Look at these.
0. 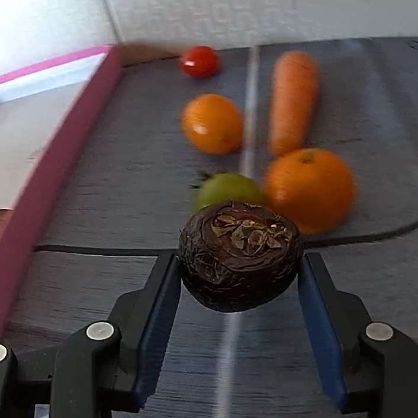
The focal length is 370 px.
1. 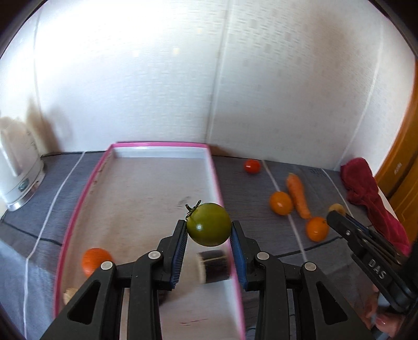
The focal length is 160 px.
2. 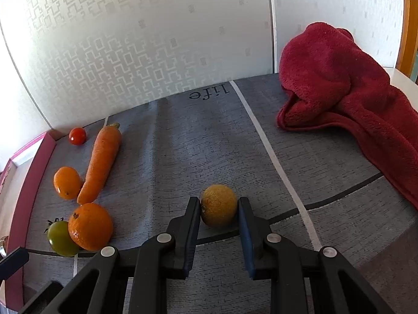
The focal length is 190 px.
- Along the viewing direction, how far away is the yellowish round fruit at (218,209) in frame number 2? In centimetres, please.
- 10.9 cm.
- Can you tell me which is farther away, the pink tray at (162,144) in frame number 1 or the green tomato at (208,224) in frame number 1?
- The pink tray is the more distant one.
